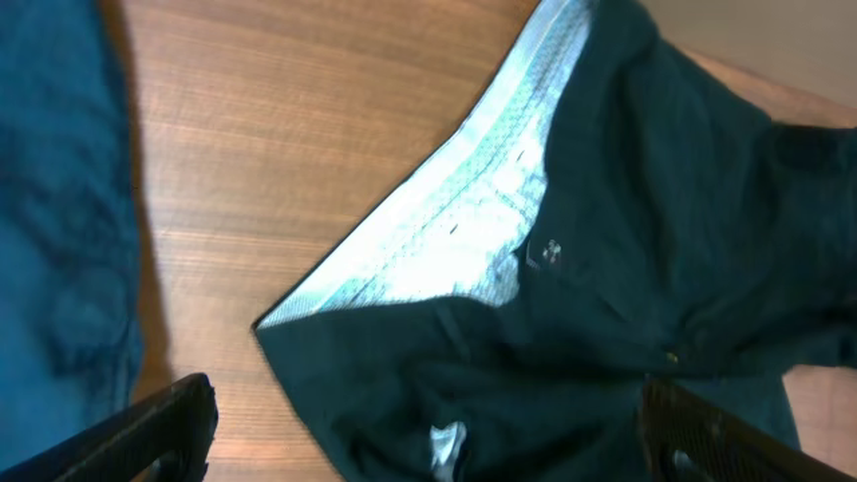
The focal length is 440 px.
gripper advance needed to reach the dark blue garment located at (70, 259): 0.12 m.
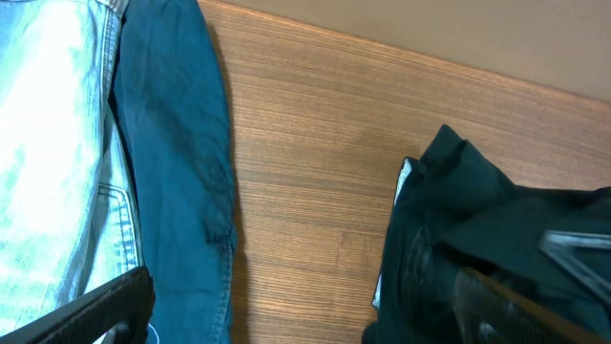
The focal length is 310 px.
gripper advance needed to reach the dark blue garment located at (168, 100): 0.26 m.
